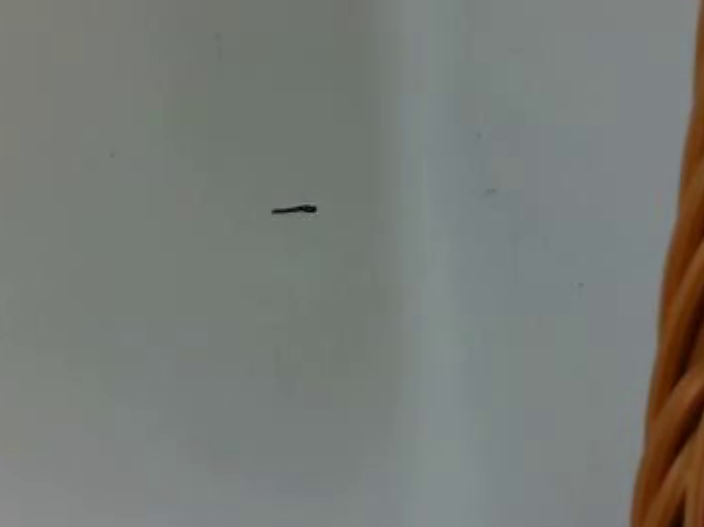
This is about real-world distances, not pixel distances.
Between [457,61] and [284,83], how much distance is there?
5.9 centimetres

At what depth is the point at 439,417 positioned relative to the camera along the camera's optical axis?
393mm

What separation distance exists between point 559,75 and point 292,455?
0.492 ft

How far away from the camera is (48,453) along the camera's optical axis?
0.338m

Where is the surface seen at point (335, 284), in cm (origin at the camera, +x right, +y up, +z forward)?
(-0.5, -0.6, 37.2)

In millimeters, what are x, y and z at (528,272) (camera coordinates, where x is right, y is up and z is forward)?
(58, -3, 402)

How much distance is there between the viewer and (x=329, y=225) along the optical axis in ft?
1.209

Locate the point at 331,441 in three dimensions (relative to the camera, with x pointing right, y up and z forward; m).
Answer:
(-0.006, -0.056, 0.377)

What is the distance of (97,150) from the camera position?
33.5 cm

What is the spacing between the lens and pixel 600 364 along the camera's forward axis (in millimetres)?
419

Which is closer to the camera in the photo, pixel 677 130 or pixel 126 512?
pixel 126 512

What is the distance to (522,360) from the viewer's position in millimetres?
405

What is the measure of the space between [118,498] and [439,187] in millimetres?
138

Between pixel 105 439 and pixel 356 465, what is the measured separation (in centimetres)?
8.3

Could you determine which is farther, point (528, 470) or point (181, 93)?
point (528, 470)

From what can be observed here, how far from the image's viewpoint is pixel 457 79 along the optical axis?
1.255 ft

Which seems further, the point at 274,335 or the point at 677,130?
the point at 677,130

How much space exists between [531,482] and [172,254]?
15.1 centimetres

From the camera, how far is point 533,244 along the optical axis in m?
0.402

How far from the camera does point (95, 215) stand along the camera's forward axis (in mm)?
336

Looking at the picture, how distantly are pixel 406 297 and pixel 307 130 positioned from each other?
2.47 inches
